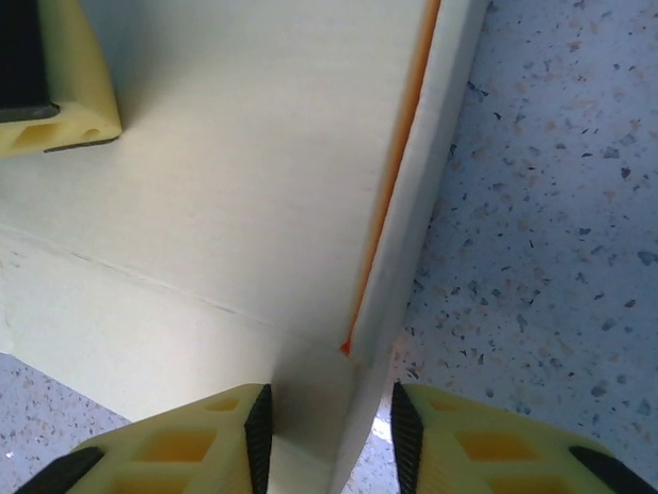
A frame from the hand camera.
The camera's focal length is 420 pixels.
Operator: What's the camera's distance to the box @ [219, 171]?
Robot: 10.2 cm.
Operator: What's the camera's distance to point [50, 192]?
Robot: 12.9 cm.
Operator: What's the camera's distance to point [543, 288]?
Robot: 10.7 cm.
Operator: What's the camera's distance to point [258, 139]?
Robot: 9.8 cm.
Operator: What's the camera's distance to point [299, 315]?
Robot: 9.5 cm.
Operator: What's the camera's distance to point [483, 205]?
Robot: 11.3 cm.
